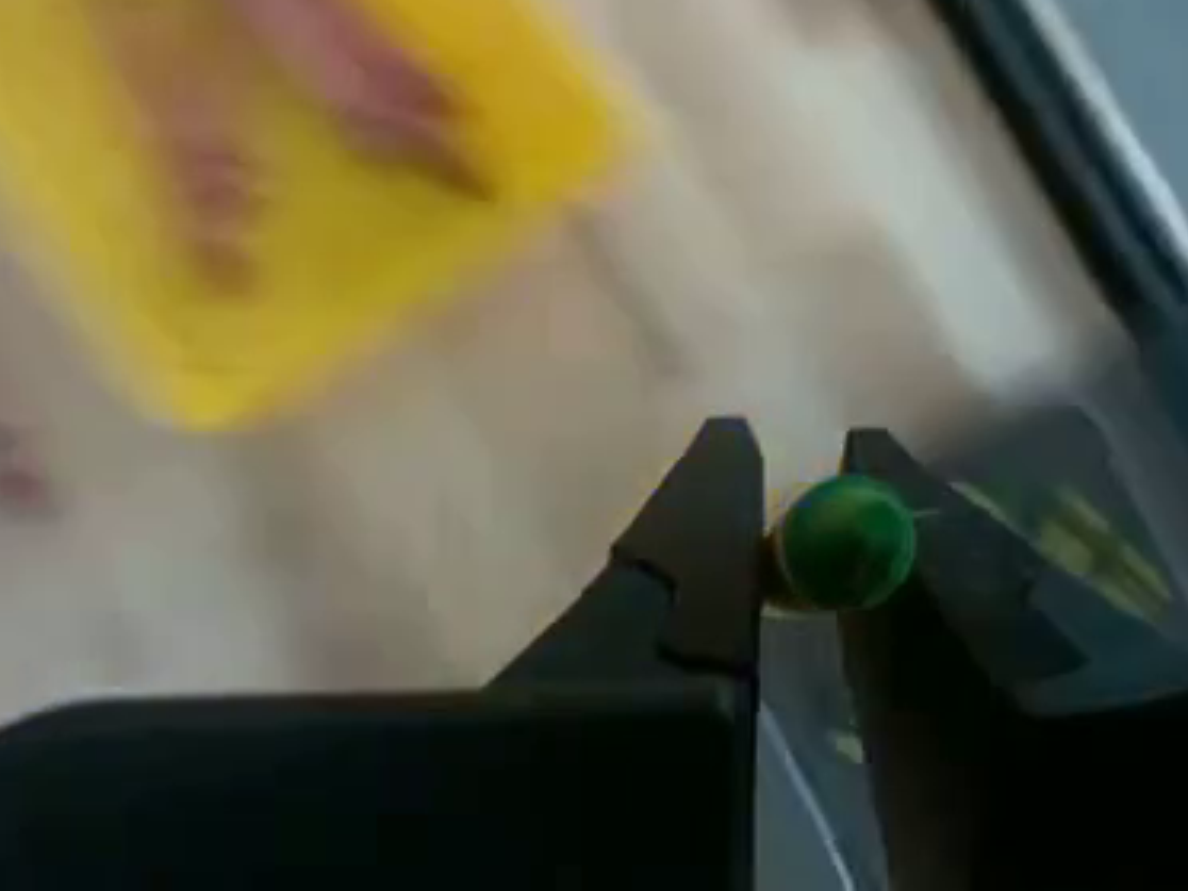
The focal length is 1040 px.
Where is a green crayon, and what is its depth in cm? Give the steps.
Location: (838, 538)
Endpoints: (774, 542), (914, 542)
Apparent span = 914 − 774 = 140 px
Real span ≈ 1.0 cm
Distance = focal length × real span ÷ apparent span = 1040 × 1.0 ÷ 140 = 7.4 cm
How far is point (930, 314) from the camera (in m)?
0.308
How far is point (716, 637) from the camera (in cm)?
6.4
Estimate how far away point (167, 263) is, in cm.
25.4
